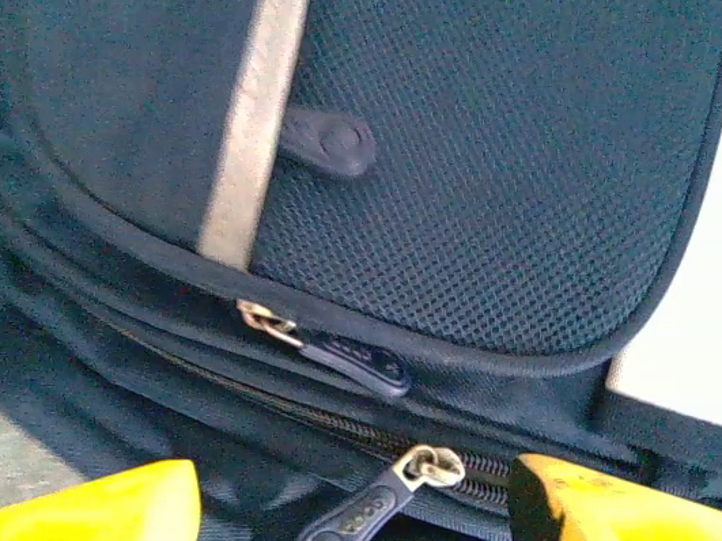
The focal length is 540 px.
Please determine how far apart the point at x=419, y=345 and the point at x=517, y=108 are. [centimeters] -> 5.6 centimetres
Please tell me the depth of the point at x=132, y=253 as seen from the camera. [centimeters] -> 10.4 centimetres
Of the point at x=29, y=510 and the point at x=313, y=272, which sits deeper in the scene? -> the point at x=313, y=272
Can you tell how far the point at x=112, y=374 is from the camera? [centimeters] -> 12.4 centimetres
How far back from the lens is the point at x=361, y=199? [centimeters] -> 11.4 centimetres
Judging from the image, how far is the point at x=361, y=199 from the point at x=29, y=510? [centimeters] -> 7.9 centimetres
